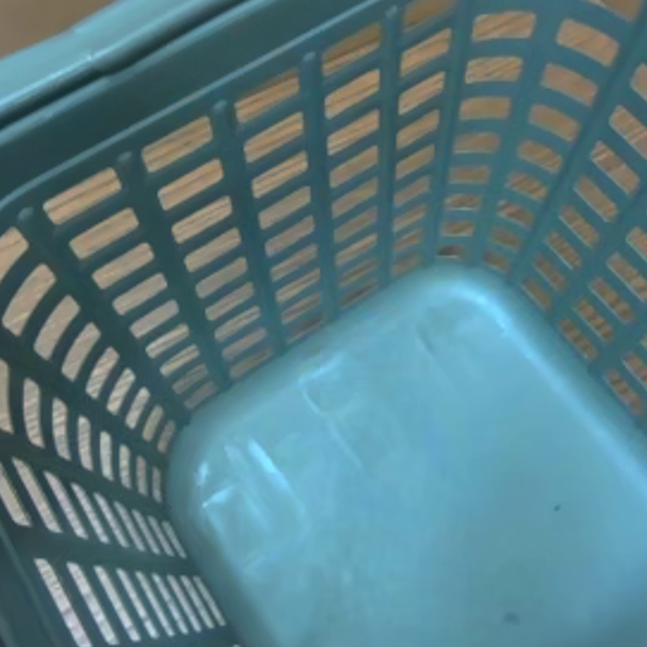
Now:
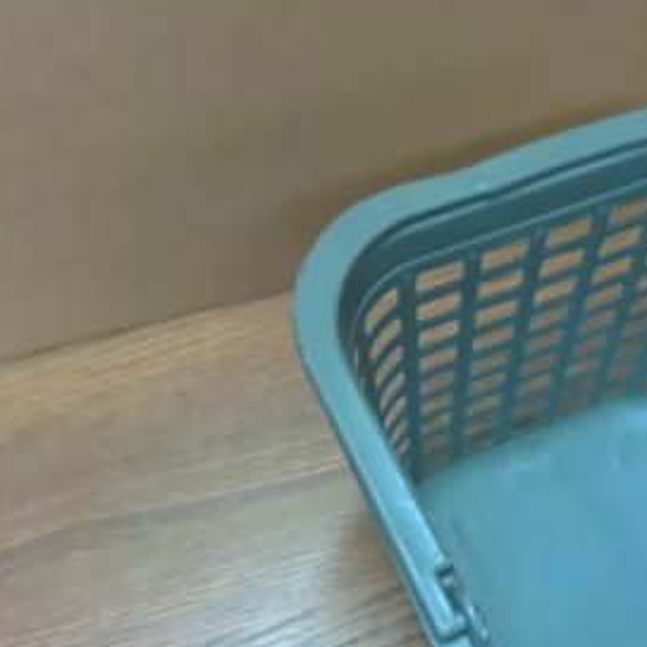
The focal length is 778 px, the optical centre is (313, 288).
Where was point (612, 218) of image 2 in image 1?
[328, 65]
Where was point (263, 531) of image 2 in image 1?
hidden
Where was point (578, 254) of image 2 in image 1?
[296, 122]
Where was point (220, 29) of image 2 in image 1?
out of view
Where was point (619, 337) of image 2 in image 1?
[392, 207]
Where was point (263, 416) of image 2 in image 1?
hidden
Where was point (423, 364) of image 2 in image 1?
[120, 305]
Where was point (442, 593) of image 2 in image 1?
out of view
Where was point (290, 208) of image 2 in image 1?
out of view
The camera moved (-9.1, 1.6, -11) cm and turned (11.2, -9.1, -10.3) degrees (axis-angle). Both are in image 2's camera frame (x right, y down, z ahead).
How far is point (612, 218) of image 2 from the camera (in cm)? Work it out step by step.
Same point in image 1: (328, 65)
Lens distortion: small
With the camera's turn undone = (328, 65) rotated by (-11.2, 9.1, 10.3) degrees = (476, 237)
Shift in x = 476 - 612 = -136 px
Pixels from centre = 476 - 313 = 163 px
Depth = (focal length * move right - pixels from centre * move ahead) / shift = (778 * (-9.1) - 163 * (-11)) / (-136) = (-7079.8 - (-1793)) / (-136) = -5286.8 / (-136) = 38.9 cm
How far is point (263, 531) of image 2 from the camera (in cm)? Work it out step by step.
Same point in image 1: hidden, so can't triangulate
Depth by eye ~ 54.0 cm
